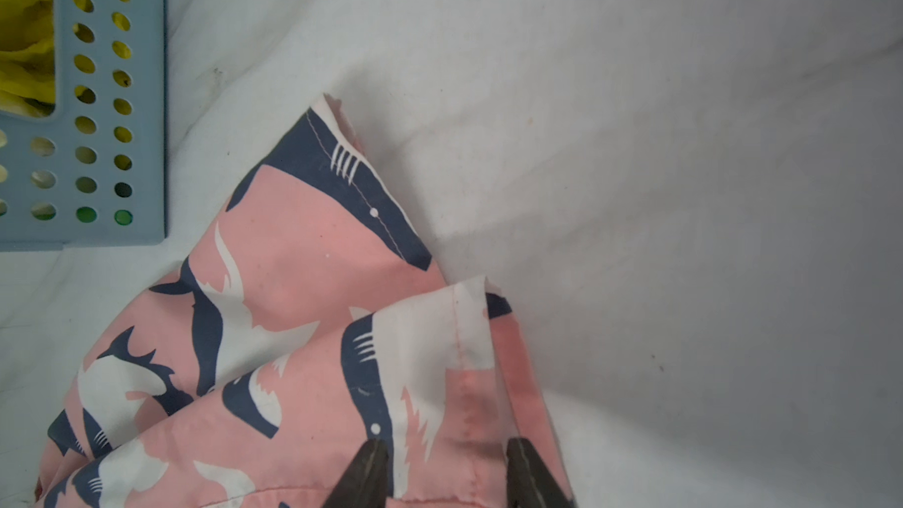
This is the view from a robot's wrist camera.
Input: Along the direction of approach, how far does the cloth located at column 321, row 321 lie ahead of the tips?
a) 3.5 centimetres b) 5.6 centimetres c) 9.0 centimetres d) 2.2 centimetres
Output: b
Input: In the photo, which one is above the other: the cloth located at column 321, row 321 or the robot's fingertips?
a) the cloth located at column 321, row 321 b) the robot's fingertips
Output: a
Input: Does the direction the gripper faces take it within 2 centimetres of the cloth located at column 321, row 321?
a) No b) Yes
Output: a
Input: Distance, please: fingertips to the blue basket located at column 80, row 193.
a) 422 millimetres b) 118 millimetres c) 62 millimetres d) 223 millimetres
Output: d
